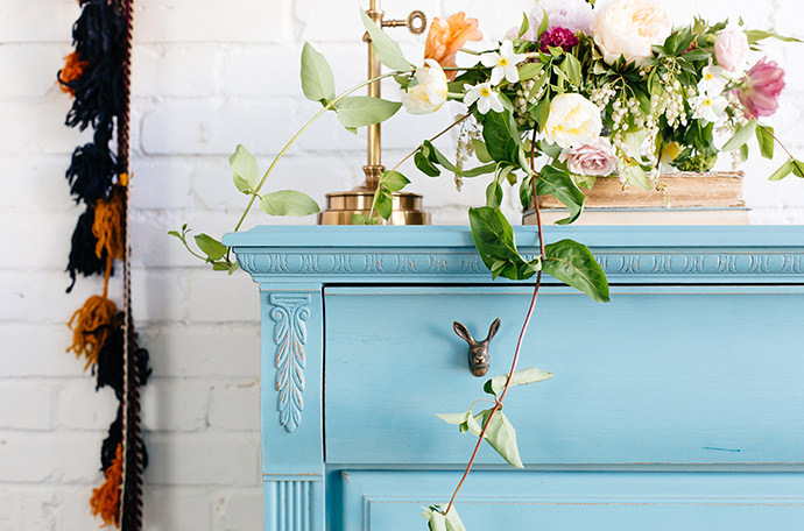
The orange yarn tassel @ 110,493 width? Round it. Tell me briefly.
=> Best guess: 4 centimeters.
If I drew a straight line from the decorative carved molding @ 290,354 to the stack of book @ 657,204, how long would it be? Round it. Tell me briefly.
=> ~38 centimeters
What would a ruler say the orange yarn tassel @ 110,493 is, lengthwise? Round it. Tell me briefly.
=> around 11 centimeters
Measure longest side of the vine stem @ 521,332. Round it. Tell me briefly.
=> I'd guess 33 centimeters.
What's the real length of the stack of book, longest dimension? Round it. Tell me briefly.
=> Probably 21 centimeters.
